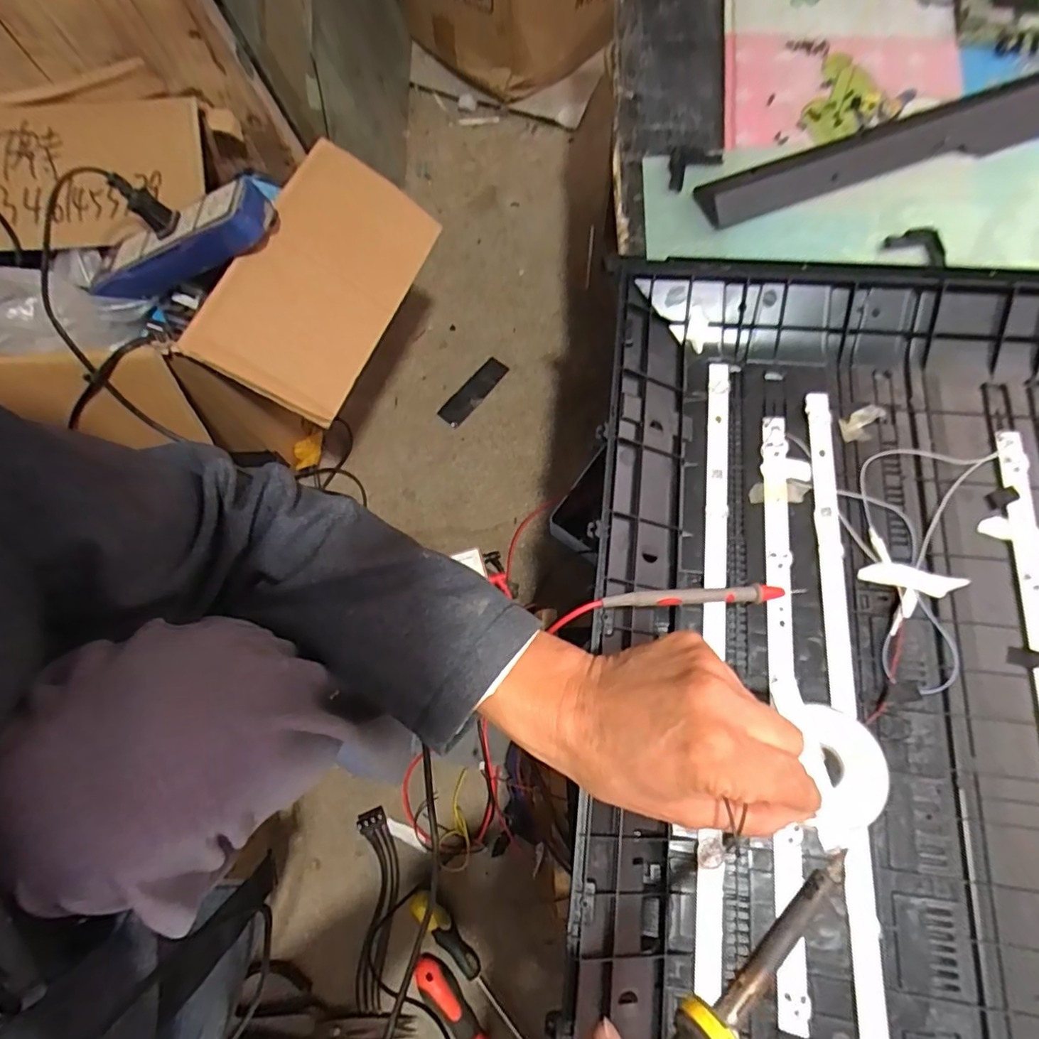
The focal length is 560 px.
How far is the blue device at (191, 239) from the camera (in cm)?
49.7
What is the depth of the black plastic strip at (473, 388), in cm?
77.8
